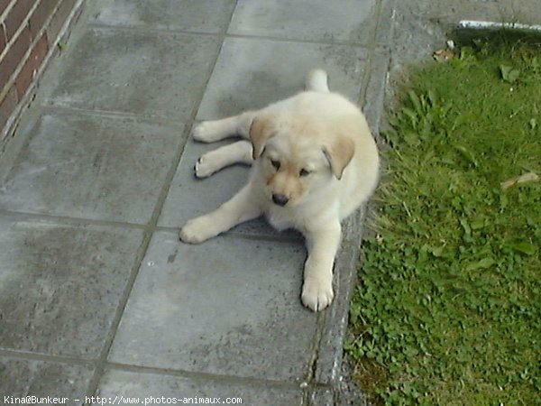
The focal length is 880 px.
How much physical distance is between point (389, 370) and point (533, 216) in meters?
1.15

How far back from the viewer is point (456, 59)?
4.86 metres

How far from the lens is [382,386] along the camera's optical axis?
130 inches

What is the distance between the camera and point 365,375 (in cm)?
335

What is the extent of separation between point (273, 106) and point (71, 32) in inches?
58.9

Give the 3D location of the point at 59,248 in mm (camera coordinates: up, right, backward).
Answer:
(-190, -883, -3676)

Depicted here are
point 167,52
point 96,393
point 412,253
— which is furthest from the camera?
point 167,52

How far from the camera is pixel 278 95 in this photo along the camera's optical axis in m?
4.47

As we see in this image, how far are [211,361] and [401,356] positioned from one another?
0.74m

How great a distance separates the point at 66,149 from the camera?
4.13 meters

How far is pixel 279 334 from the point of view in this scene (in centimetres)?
341

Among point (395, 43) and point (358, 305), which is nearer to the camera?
point (358, 305)

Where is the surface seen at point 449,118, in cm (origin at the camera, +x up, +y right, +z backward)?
(43, 91, -445)

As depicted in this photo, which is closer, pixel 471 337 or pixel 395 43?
pixel 471 337

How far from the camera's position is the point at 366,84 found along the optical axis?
454 centimetres

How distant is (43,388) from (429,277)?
1618mm

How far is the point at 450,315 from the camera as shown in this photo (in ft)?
11.8

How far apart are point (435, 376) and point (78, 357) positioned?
1351 mm

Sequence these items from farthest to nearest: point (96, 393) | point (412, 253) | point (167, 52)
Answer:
point (167, 52)
point (412, 253)
point (96, 393)

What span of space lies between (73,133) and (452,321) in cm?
197

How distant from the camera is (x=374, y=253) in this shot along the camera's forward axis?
3.79m

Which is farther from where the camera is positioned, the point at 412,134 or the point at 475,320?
the point at 412,134

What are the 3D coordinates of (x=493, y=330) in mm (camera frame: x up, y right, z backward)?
(-514, 899, -3547)
